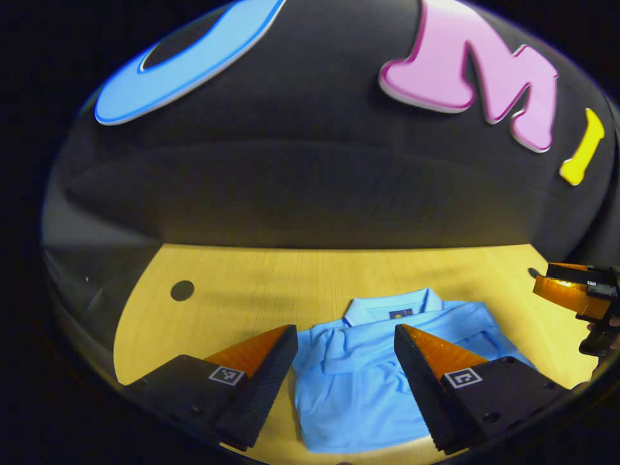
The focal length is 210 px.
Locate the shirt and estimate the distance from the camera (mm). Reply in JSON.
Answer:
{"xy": [356, 381], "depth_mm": 185}

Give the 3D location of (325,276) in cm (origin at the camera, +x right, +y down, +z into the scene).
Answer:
(2.5, 8.7, 35.7)

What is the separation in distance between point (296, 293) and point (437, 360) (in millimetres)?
272

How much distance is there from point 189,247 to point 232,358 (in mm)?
407

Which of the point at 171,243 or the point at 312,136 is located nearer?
the point at 312,136

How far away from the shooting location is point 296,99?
0.522ft

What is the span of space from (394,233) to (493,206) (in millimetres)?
195

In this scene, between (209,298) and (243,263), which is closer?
(209,298)

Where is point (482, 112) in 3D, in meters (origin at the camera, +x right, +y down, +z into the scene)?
(0.186, -0.163, 0.134)

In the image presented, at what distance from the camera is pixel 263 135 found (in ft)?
0.625

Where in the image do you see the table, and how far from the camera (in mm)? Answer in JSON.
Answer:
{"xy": [247, 284], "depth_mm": 343}

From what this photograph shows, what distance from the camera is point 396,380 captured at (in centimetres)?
17.9

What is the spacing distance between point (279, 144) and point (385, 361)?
1.062 feet

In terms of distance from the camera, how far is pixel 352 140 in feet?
0.633

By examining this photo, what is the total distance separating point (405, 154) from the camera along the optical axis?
0.201 metres

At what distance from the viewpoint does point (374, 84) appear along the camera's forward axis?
0.458ft

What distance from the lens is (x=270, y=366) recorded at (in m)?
0.089

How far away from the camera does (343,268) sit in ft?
1.212

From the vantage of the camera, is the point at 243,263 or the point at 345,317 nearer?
the point at 345,317
